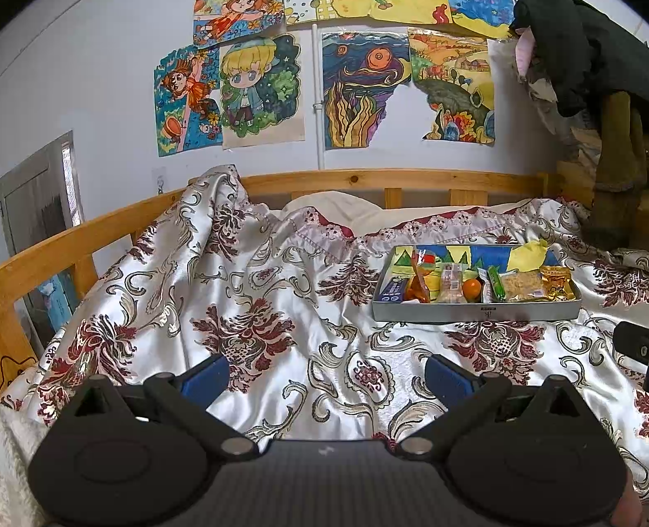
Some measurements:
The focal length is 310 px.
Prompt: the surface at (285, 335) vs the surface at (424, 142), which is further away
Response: surface at (424, 142)

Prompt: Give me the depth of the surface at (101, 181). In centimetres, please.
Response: 93.7

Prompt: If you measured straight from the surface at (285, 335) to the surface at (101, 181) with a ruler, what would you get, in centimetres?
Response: 108.2

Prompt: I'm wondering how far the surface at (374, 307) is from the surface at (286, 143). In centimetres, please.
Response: 60.3

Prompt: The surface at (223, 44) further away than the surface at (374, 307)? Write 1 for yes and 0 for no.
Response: 1

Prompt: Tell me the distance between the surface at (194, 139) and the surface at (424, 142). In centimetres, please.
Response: 71.3

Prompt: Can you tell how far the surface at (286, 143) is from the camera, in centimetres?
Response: 85.8

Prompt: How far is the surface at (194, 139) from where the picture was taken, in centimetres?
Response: 86.8

